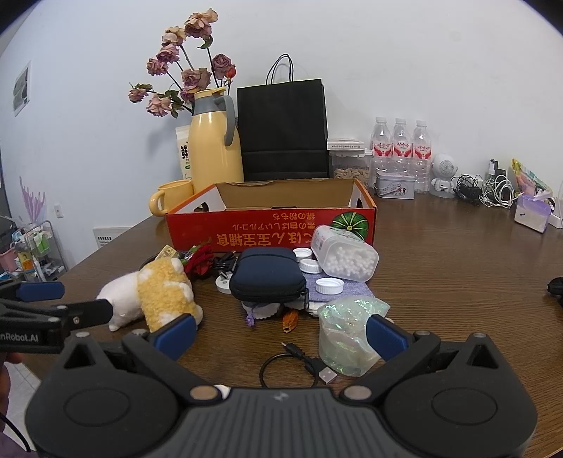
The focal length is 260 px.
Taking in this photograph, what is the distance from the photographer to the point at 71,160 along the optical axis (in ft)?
3.328

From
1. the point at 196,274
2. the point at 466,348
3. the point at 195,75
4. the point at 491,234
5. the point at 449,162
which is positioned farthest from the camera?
the point at 449,162

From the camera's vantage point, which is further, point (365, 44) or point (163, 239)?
point (365, 44)

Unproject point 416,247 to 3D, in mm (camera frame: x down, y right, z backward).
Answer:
(-11, 220, -389)

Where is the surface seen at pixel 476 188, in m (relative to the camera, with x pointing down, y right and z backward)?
(-0.198, 0.587, -0.612)

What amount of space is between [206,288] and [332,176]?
1.704 ft

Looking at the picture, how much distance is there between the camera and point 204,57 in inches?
27.33

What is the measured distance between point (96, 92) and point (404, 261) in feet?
4.545

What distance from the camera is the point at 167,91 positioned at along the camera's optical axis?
0.634 metres

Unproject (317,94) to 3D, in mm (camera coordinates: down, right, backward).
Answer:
(-421, 92, -593)

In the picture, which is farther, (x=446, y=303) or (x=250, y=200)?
(x=250, y=200)

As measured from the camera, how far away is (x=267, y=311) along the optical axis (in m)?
0.260

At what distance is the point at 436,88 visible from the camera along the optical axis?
1.917ft

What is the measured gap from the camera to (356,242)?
0.298m

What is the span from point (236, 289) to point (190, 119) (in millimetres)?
834

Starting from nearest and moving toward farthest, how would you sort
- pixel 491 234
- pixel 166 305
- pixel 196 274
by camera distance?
pixel 166 305, pixel 196 274, pixel 491 234

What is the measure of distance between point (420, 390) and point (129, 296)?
0.920 ft

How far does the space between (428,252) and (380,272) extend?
110 millimetres

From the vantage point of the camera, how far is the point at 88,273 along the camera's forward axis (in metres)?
0.385

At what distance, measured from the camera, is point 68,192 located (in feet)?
3.652

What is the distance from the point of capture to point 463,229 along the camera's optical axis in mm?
451

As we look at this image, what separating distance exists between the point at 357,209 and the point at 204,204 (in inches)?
12.68

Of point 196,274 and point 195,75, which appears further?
point 195,75
